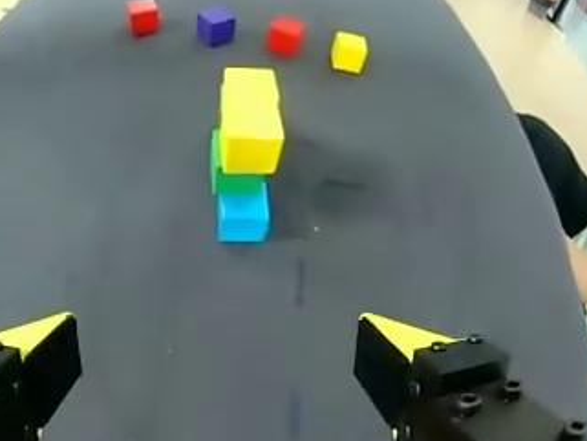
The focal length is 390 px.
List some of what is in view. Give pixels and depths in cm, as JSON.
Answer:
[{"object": "loose yellow cube", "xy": [350, 53], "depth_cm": 37.4}]

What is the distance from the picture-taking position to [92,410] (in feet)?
0.60

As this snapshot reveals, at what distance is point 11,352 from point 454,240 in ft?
0.99

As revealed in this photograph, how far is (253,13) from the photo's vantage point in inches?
16.49

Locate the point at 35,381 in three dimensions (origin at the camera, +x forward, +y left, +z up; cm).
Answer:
(7.1, 5.9, -4.0)

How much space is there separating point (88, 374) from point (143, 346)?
0.04 metres

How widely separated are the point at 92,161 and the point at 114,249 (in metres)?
0.08

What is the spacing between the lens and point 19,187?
0.24 meters

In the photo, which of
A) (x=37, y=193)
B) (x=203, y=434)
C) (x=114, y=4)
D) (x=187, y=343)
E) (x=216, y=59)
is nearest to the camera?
(x=203, y=434)

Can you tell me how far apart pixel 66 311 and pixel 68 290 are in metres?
0.01

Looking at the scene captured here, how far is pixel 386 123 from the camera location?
35.5cm

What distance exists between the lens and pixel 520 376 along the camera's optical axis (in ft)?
0.81

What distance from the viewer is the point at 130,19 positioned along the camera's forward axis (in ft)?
1.14

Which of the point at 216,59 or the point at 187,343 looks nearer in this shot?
the point at 187,343

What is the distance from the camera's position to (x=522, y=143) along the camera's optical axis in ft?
1.28

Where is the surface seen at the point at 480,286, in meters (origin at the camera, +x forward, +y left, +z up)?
(0.280, -0.149, -0.054)

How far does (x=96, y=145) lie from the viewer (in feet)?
0.91

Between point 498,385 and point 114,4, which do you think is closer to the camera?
point 498,385
